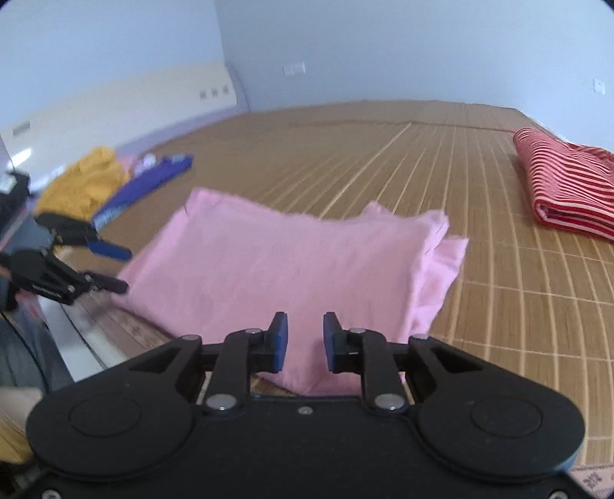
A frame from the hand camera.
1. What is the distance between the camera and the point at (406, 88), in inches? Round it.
About 57 inches.
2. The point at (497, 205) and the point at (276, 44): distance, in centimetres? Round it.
About 200 centimetres.
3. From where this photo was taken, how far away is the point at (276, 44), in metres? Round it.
About 1.62 metres.
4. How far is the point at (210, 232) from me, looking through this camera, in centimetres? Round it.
About 31 centimetres.
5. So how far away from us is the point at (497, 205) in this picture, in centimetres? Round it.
About 28 centimetres.
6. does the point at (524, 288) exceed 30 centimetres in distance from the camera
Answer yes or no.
No.
